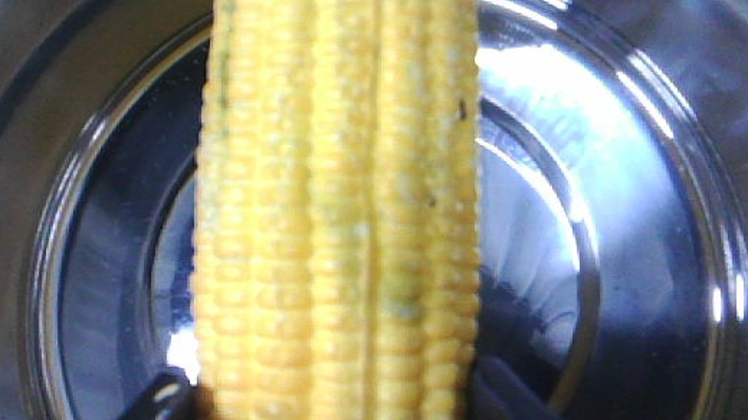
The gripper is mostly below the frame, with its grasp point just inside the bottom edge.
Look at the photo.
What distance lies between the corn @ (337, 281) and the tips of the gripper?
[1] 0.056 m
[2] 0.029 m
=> 2
